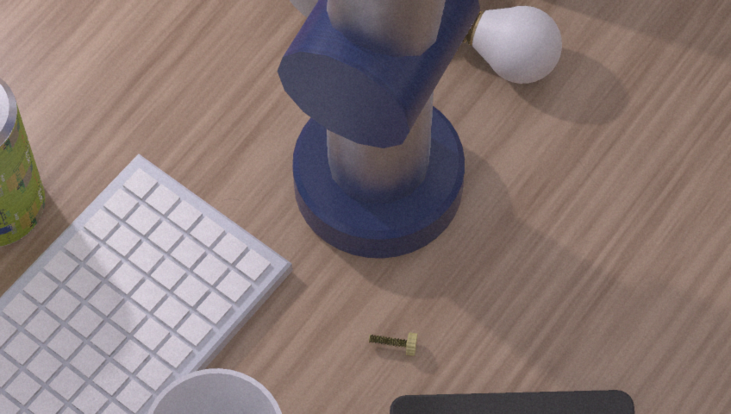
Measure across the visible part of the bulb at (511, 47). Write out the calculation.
Actual span: about 5.0 cm
Opposite edges: (497, 73), (535, 8)
Span in the image = sqrt((535 - 497)^2 + (73 - 8)^2) = 75 px
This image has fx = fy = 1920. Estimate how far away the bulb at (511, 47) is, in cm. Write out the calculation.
Depth = focal length * actual span / span in the image = 1920 * 5.0 / 75 = 128.0 cm
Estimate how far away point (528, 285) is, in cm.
122.9
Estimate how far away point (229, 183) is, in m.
1.26
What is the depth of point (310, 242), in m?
1.24
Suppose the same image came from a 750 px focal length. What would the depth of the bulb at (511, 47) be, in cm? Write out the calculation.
Depth = focal length * actual span / span in the image = 750 * 5.0 / 75 = 50.0 cm
